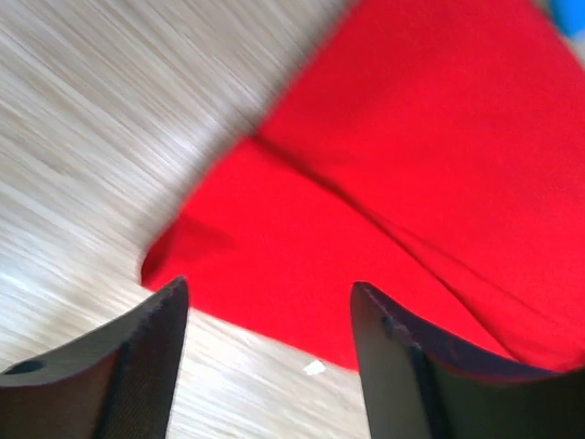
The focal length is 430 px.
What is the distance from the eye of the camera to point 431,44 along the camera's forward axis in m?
0.190

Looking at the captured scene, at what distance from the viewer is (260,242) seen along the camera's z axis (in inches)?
9.34

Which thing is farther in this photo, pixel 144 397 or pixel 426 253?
pixel 426 253

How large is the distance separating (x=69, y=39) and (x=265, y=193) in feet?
0.349

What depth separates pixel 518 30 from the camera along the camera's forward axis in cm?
18.9

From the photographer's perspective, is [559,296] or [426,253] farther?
[559,296]

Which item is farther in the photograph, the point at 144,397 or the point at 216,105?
the point at 216,105

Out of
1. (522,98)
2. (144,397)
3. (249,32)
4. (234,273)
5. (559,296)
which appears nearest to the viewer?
(144,397)

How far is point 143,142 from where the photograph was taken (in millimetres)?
199

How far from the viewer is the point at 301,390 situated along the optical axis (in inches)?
13.30

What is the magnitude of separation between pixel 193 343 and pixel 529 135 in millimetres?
237

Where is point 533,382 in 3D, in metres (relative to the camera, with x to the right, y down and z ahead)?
(0.027, 0.018, 0.047)

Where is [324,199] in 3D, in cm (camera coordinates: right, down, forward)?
(1.7, -1.0, 22.5)

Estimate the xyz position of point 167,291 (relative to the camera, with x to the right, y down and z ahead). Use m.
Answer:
(-0.039, 0.022, 0.130)

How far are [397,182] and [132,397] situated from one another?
17.7 cm

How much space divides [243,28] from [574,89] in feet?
0.523

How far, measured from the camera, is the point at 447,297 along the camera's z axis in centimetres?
29.0

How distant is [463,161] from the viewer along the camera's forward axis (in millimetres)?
229

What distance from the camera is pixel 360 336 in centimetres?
13.6

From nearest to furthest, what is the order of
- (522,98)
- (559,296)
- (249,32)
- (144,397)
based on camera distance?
(144,397) → (249,32) → (522,98) → (559,296)

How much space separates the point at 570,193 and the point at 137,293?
26.1 centimetres

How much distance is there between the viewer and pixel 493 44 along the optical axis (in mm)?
189

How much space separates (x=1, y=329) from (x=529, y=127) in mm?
321
